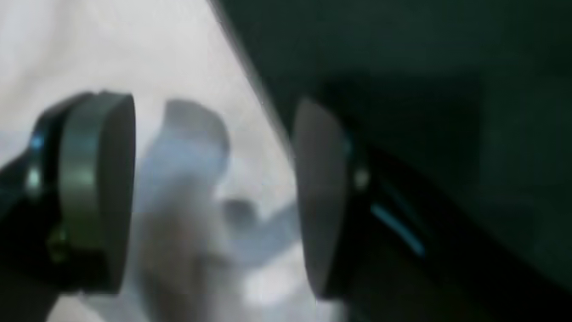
What distance separates the point at 444,80 from the point at 213,31? Answer in mm. Leave out the unit. 66
Depth estimate for the point at 213,31, please. Answer in mm. Leave out the unit. 137
How far does the camera sit from the point at 6,75? Answer in mm. Leave out the unit. 144
